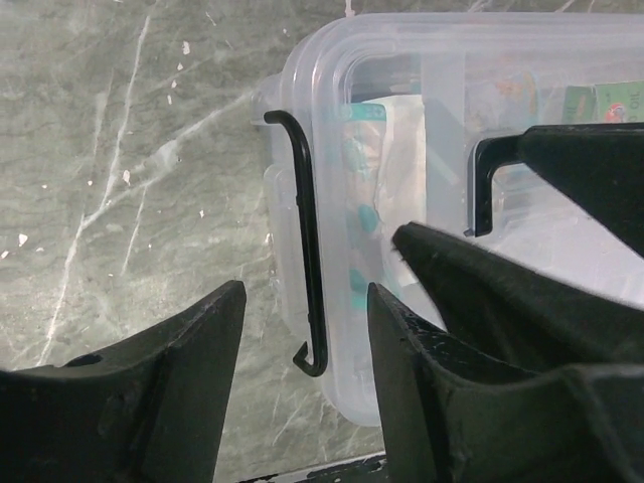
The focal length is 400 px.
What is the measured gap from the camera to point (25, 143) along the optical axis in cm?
21.2

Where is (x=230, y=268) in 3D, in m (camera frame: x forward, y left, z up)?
(0.271, 0.062, -0.017)

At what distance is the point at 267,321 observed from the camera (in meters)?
0.291

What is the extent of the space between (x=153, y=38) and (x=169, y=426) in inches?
8.51

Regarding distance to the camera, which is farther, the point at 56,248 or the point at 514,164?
the point at 56,248

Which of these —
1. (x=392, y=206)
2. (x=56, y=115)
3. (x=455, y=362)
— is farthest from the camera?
(x=56, y=115)

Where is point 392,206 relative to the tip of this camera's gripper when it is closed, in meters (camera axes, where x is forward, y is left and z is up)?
(0.007, -0.027, 0.034)

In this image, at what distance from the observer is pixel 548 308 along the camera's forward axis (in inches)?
3.30

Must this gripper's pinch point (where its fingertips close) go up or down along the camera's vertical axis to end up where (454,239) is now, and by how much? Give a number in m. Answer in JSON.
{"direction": "up", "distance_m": 0.020}

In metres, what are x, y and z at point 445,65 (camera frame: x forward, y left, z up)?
(0.142, -0.045, 0.065)

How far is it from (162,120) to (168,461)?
7.96 inches

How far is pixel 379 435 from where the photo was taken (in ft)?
1.188

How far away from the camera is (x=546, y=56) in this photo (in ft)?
0.512

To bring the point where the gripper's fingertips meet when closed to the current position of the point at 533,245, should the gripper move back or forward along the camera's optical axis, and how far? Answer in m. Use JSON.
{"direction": "forward", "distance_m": 0.031}

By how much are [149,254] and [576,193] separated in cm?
23.2

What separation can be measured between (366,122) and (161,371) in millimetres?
105

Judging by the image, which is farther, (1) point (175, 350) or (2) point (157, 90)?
(2) point (157, 90)

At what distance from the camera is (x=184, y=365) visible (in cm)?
8.9

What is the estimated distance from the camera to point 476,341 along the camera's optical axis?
0.116 meters

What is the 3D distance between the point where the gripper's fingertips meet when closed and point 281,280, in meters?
0.139

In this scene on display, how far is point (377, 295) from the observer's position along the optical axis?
0.130 meters

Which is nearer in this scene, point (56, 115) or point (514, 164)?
point (514, 164)

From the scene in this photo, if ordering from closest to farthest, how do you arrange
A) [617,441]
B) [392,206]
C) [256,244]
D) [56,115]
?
[617,441] < [392,206] < [56,115] < [256,244]

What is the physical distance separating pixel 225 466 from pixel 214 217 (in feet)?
0.667

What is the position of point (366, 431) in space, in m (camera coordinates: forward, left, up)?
(0.355, -0.042, -0.170)

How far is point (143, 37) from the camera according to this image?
218 mm

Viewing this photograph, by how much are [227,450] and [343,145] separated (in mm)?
273
